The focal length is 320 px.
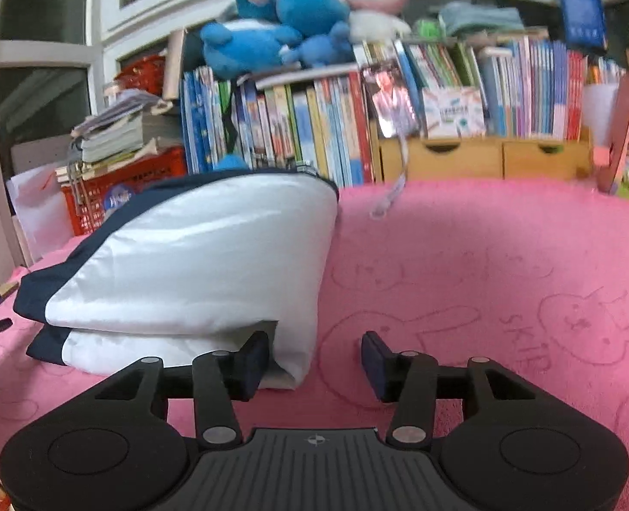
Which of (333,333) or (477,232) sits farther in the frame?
(477,232)

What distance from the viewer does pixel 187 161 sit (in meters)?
0.581

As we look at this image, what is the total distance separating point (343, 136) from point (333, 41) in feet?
0.637

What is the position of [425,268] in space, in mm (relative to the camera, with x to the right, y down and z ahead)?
(89, 10, 249)

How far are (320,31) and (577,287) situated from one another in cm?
59.9

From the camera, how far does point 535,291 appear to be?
0.622 ft

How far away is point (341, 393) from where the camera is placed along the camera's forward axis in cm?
14.0

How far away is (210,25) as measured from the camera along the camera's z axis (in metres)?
0.475

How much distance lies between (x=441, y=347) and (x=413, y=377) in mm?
90

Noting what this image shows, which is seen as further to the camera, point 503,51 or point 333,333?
point 503,51

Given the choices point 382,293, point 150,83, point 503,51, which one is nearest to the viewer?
point 382,293

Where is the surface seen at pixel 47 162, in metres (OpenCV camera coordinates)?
(-0.649, -0.233, 0.561)

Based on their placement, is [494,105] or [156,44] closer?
[494,105]

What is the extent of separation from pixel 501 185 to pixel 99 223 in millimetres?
832

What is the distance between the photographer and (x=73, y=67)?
23.95 inches

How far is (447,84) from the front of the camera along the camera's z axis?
542 millimetres

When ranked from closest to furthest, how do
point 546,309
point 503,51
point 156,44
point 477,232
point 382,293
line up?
point 546,309 < point 382,293 < point 477,232 < point 503,51 < point 156,44

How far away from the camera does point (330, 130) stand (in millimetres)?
586

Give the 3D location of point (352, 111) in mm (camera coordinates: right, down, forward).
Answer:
(70, -269, 561)

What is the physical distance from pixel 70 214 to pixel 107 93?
30.7 centimetres

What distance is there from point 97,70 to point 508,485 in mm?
1114

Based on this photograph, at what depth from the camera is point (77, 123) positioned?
67.0 centimetres

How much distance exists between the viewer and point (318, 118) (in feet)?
1.914
